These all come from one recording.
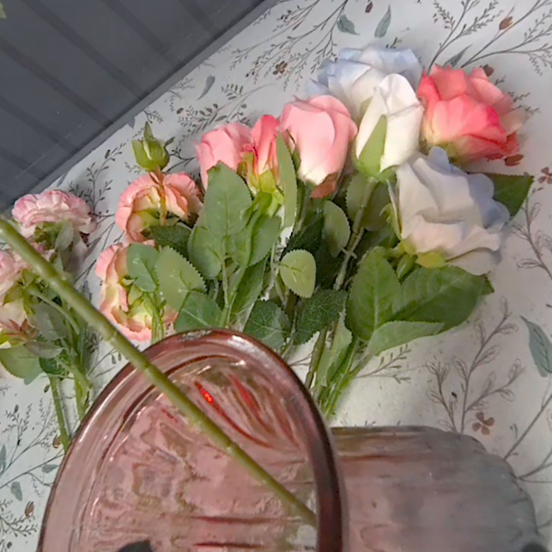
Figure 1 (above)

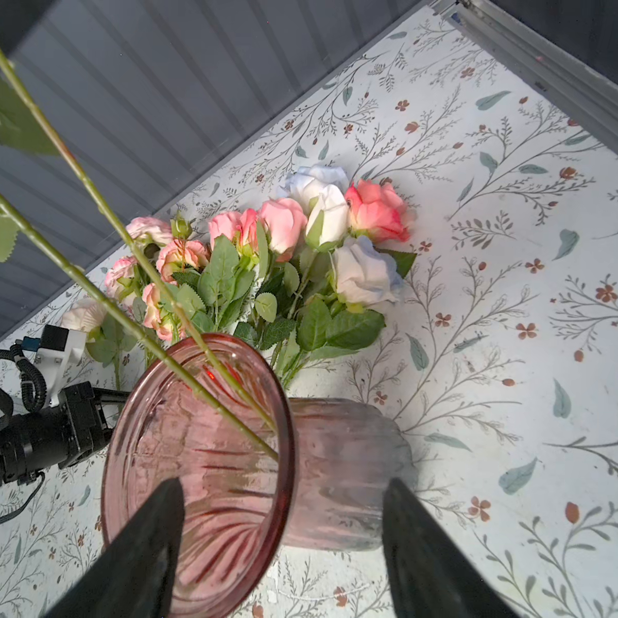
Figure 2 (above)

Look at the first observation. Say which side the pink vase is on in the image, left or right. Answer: right
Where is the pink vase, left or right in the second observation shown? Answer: left
